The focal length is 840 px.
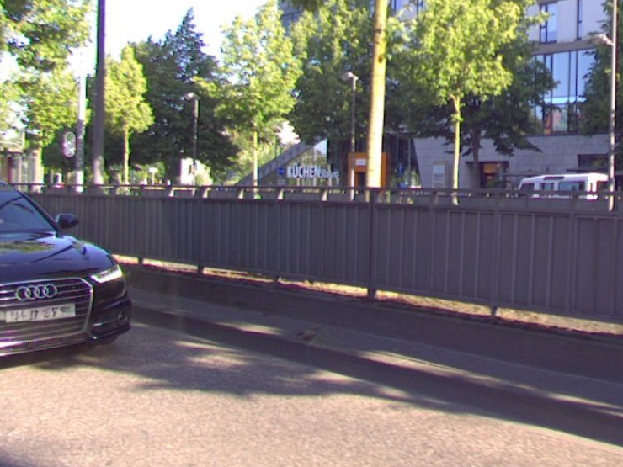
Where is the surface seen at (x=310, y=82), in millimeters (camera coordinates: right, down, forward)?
(34, -7367, 42937)

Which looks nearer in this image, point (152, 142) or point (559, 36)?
point (559, 36)

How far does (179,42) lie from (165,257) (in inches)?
2119

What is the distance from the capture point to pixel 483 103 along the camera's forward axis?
3486 centimetres

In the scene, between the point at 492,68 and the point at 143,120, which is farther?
the point at 143,120

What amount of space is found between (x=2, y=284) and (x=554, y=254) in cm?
468

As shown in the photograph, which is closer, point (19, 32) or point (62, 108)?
point (19, 32)

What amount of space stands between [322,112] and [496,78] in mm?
21702

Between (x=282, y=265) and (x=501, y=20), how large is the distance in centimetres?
1493

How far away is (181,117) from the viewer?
6016 cm

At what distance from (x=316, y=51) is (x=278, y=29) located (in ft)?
46.4

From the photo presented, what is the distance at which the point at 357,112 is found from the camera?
140 ft

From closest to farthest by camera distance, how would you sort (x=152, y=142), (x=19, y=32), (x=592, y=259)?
(x=592, y=259) < (x=19, y=32) < (x=152, y=142)

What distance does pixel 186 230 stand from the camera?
985 centimetres

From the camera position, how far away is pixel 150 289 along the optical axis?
10151 mm

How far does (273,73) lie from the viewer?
29596 millimetres

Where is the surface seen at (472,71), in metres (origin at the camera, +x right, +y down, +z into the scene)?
(4.65, -4.57, 23.88)

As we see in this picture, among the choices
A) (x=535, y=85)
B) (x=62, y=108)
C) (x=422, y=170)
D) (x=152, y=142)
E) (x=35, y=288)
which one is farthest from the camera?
(x=152, y=142)

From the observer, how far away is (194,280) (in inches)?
365

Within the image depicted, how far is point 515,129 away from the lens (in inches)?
1434

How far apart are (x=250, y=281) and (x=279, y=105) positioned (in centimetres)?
2262

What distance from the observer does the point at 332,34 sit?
1713 inches

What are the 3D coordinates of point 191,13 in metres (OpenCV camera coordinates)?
(-8.24, -15.29, 62.07)
